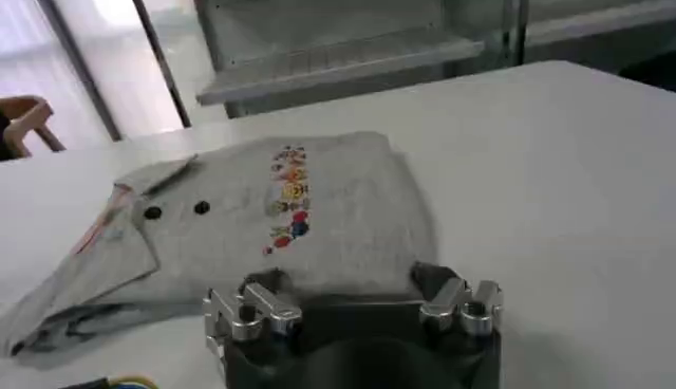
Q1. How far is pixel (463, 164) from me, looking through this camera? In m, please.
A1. The camera is 0.339 metres from pixel (463, 164).

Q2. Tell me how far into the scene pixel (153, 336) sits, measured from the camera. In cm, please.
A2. Maybe 22.1 centimetres.

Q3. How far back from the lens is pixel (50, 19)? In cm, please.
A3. I'd estimate 150.0 centimetres.

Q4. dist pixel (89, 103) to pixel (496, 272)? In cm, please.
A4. Approximately 208.0 centimetres.

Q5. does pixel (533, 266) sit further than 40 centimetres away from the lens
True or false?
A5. false

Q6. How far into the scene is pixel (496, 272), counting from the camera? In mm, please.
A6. Its depth is about 219 millimetres.

